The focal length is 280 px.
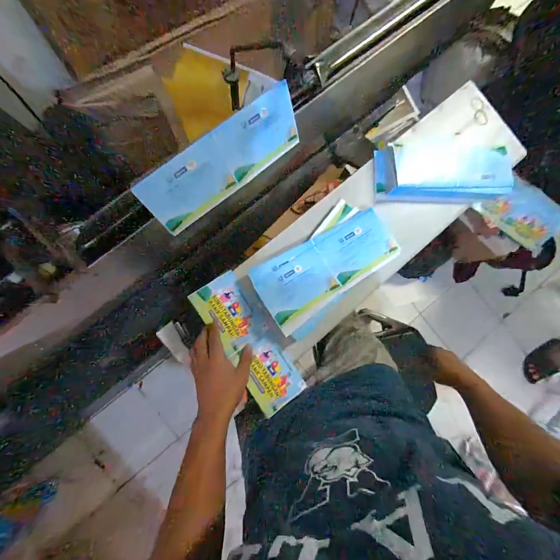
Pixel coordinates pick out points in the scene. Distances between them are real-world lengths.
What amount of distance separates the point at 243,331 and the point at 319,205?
0.33 m

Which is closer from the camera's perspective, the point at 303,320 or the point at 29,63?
the point at 303,320

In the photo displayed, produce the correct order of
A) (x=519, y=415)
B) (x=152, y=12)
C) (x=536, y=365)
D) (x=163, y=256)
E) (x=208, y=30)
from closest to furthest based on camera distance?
(x=519, y=415)
(x=163, y=256)
(x=152, y=12)
(x=208, y=30)
(x=536, y=365)

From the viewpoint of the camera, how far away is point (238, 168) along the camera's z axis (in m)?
0.50

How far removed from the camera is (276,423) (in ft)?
1.84

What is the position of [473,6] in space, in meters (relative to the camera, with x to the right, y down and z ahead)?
(0.719, -1.014, 1.021)

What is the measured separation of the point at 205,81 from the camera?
910 millimetres

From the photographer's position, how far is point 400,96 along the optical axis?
1.31m

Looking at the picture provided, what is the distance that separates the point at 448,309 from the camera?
4.613 feet

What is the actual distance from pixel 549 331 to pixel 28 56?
222.3cm

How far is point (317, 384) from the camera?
0.59m

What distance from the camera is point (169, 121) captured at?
0.94m

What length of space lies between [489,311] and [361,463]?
149.1cm

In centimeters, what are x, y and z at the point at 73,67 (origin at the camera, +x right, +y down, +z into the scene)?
(-53.5, -55.1, 71.3)

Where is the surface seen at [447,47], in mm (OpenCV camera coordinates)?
(701, -974, 1151)

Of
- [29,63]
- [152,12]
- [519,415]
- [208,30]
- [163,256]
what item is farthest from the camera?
[208,30]

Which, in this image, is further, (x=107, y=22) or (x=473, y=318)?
(x=473, y=318)

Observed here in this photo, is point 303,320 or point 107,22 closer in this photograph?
point 303,320

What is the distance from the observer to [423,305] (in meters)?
1.32

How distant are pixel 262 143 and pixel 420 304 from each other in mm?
1148

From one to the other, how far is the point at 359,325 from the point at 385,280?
69.2 cm

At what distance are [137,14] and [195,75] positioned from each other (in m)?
0.19

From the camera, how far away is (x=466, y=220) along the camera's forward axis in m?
1.05
